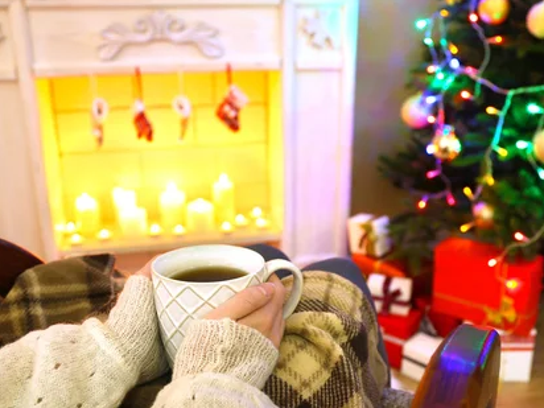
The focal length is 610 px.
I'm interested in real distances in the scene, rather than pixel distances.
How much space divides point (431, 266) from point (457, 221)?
19cm

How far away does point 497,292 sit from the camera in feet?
5.17

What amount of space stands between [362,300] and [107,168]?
4.93ft

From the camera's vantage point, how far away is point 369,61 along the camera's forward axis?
2.16 metres

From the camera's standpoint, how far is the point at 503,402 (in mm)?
1509

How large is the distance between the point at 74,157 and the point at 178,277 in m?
1.54

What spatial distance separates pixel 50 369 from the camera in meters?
0.56

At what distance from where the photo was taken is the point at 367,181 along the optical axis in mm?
2291

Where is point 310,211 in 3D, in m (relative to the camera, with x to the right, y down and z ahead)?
(0.13, 0.03, 1.94)

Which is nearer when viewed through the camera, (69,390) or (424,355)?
(69,390)

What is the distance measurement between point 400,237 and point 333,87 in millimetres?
498

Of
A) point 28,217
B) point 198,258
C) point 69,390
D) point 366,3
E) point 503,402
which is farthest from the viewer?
point 366,3

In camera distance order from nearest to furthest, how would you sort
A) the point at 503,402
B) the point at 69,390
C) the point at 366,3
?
the point at 69,390
the point at 503,402
the point at 366,3

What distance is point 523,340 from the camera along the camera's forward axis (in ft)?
5.14

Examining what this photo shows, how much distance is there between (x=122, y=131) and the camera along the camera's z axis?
2066mm

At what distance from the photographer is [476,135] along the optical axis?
5.09ft

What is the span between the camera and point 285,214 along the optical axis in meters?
1.92

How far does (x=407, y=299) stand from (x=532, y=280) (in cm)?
34

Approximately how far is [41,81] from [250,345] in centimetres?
153

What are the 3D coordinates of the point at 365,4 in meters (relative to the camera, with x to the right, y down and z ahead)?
(0.33, -0.70, 2.11)

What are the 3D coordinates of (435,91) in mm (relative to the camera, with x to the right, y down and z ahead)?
(461, -317, 1688)

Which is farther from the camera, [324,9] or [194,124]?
[194,124]

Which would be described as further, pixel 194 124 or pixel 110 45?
pixel 194 124
